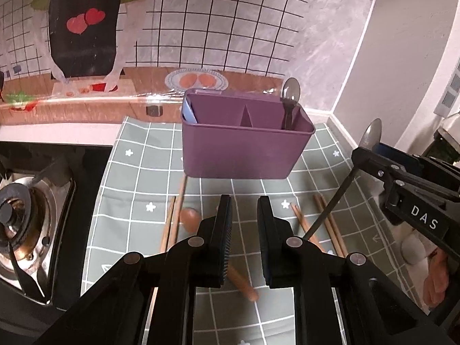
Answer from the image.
Straight-line distance, the metal spoon at (290, 91) to the purple utensil holder at (238, 139): 125 millimetres.
The estimated width of the purple utensil holder is 176 millimetres.
Of the two, the metal spoon at (290, 91) and the purple utensil holder, the farther is the metal spoon.
